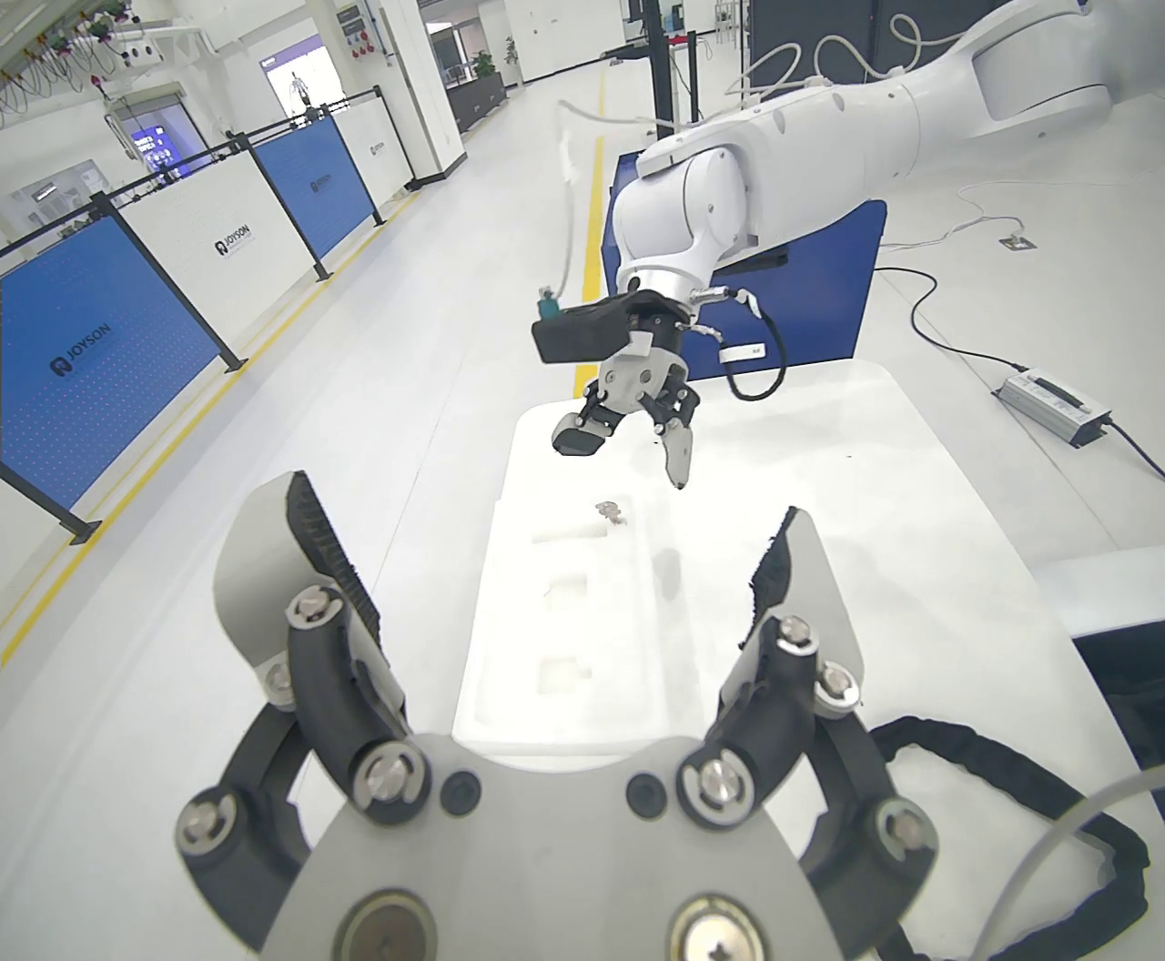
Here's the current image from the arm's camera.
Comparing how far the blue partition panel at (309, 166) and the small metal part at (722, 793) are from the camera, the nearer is the small metal part.
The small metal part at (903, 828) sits 6 cm from the camera.
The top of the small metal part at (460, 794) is 39 cm above the tabletop.
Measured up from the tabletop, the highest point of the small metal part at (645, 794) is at 39 cm.
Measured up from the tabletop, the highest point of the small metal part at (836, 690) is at 37 cm.
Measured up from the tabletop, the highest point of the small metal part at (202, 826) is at 40 cm.
